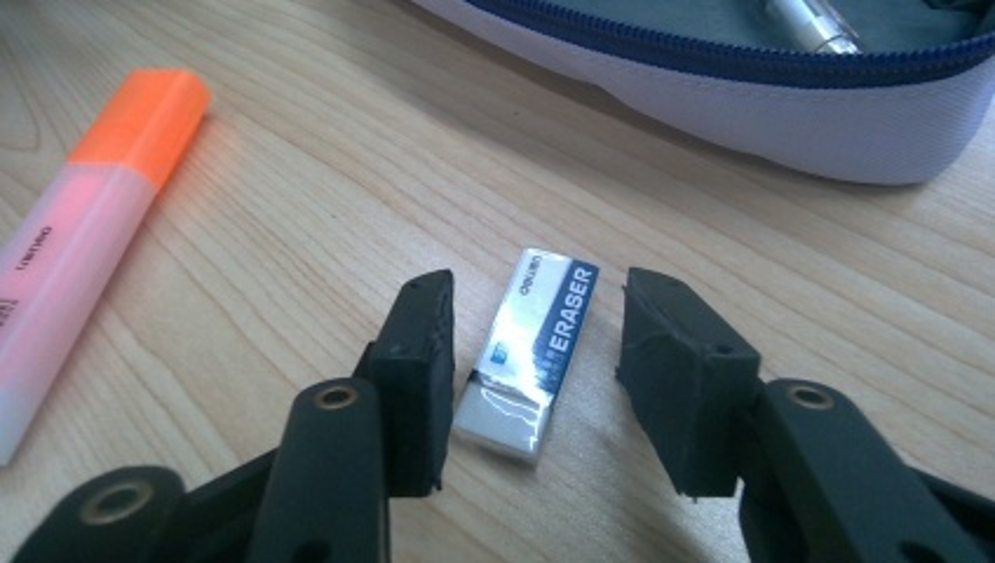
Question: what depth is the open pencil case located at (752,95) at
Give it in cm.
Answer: 10.9 centimetres.

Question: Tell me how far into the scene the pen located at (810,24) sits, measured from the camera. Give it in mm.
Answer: 137 millimetres.

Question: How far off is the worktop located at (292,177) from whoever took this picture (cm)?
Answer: 14.9 centimetres.

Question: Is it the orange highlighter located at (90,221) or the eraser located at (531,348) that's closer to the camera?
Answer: The eraser.

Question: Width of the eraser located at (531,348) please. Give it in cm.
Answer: 1.7 centimetres.

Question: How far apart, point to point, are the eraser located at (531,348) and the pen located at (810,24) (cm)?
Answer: 11.9 centimetres.

